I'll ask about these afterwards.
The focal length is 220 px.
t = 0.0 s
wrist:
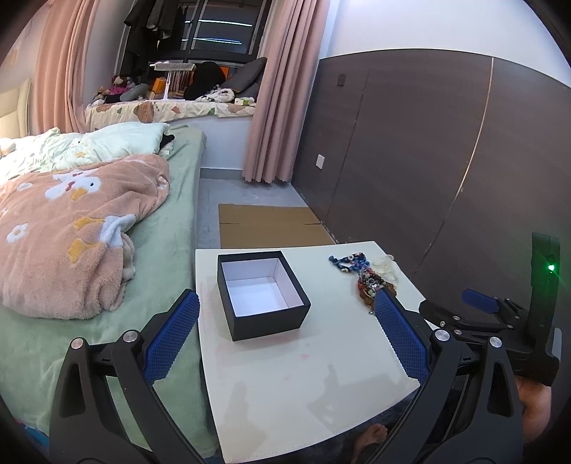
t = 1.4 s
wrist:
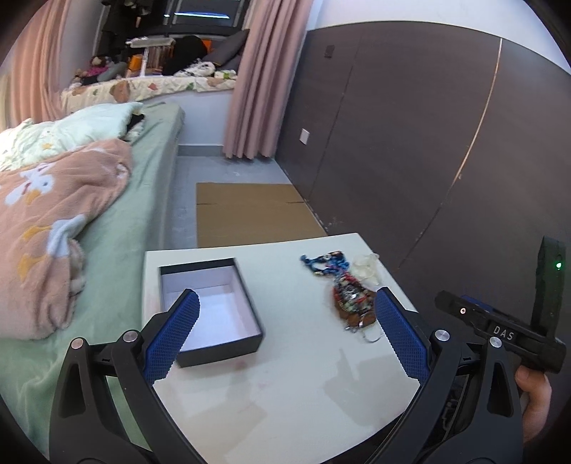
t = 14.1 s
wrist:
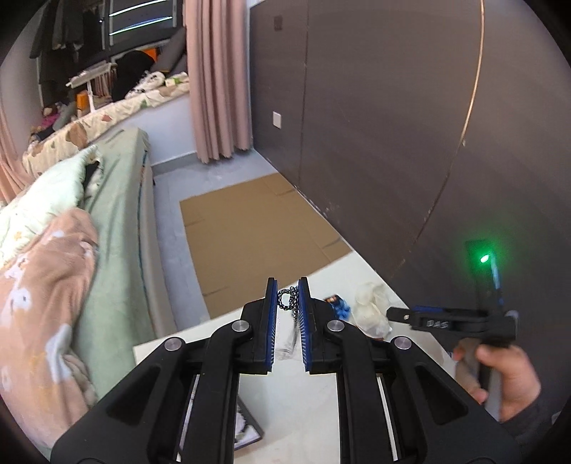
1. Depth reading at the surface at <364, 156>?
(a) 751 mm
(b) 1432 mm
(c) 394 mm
(a)
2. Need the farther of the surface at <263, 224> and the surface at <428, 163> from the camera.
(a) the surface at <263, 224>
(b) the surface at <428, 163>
(a)
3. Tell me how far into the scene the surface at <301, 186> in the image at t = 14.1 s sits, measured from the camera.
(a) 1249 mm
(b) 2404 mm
(a)
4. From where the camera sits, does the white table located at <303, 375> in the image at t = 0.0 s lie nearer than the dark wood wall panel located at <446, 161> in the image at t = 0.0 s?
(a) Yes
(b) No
(a)
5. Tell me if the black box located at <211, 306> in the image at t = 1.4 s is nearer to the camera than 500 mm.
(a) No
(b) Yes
(b)
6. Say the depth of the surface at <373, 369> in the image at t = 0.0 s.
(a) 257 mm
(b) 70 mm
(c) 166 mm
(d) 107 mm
(a)
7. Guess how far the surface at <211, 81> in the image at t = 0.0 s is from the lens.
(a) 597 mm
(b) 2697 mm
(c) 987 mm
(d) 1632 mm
(d)
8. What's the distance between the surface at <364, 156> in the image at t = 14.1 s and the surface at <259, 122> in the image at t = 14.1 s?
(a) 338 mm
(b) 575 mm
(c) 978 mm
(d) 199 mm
(c)
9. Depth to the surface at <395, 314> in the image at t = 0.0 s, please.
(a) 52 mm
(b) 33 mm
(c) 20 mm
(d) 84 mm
(d)
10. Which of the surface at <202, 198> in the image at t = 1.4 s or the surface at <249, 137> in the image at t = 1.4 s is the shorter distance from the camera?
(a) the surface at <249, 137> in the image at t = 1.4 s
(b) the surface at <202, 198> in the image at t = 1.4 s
(b)
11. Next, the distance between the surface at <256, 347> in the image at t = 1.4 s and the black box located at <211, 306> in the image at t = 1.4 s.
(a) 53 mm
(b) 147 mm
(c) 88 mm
(c)
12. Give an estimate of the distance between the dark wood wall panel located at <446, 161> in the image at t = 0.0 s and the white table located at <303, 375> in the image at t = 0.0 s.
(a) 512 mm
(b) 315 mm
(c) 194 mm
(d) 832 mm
(d)
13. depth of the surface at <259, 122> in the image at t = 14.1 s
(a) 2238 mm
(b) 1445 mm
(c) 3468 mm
(b)
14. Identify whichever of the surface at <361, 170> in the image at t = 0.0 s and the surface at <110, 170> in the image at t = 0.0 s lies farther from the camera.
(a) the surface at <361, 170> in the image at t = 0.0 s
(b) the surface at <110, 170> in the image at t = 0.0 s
(a)
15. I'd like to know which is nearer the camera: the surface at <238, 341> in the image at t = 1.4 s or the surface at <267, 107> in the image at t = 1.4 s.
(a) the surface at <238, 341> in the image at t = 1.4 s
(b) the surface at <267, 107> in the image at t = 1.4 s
(a)
